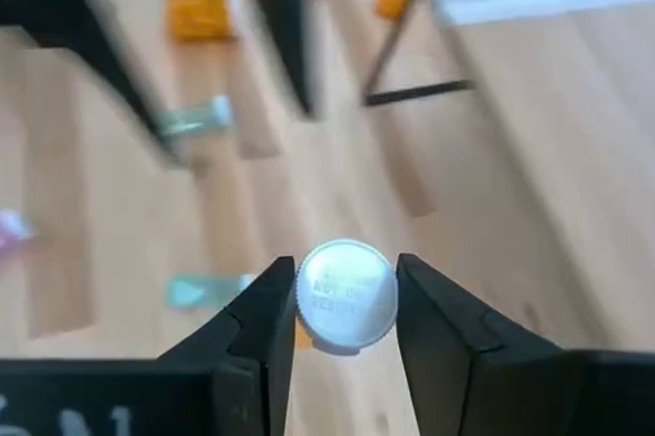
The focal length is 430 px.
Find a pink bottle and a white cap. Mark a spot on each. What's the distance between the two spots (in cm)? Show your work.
Pink bottle: at (0, 235), depth ≈ 31.4 cm
White cap: at (347, 280), depth ≈ 9.4 cm
Difference in the image plane ≈ 23.4 cm
Depth difference = 31.4 - 9.4 = 22.0 cm
Straight-line distance = √(difference in the image plane² + depth difference²) = √(23.4² + 22.0²) = 32.1 cm
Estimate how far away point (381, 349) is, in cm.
32.6
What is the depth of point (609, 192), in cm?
23.6
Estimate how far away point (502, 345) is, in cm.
6.2
